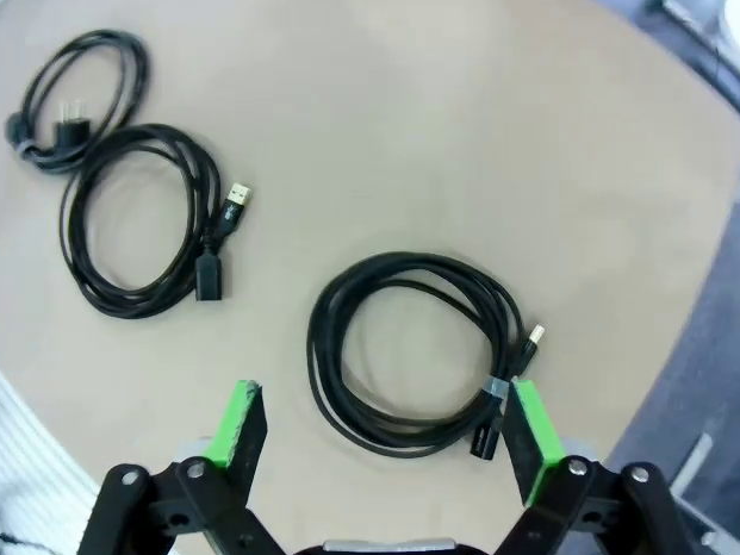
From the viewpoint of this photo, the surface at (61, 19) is 0.34 m away.
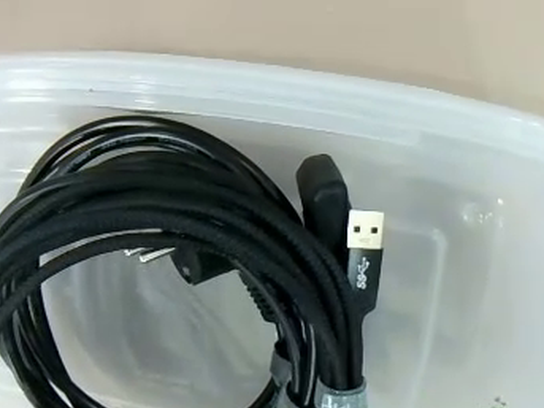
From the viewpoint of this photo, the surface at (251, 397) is 0.26 m away.
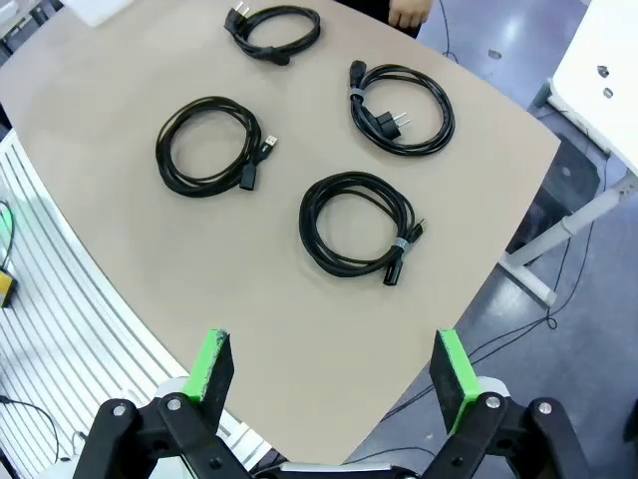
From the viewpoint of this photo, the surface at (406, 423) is 1.17 m away.
